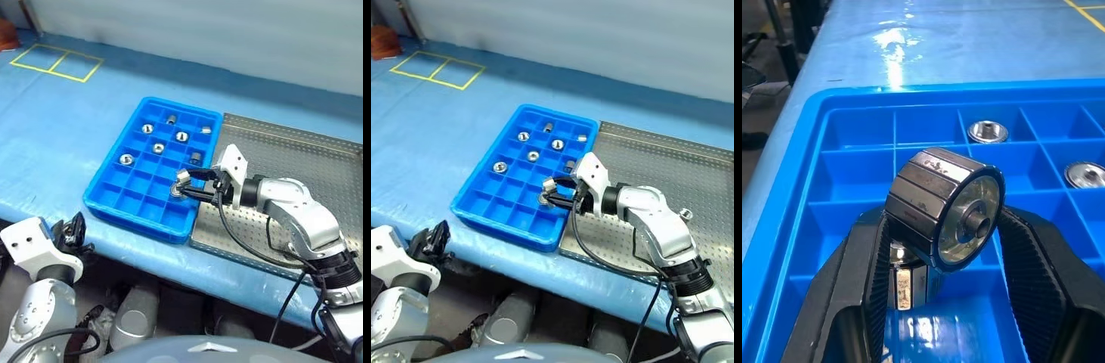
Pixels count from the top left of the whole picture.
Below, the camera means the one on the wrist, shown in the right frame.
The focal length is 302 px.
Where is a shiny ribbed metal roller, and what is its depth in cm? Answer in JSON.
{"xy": [945, 209], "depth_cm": 8.2}
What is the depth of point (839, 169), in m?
0.219
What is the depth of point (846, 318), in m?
0.060
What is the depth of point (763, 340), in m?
0.116
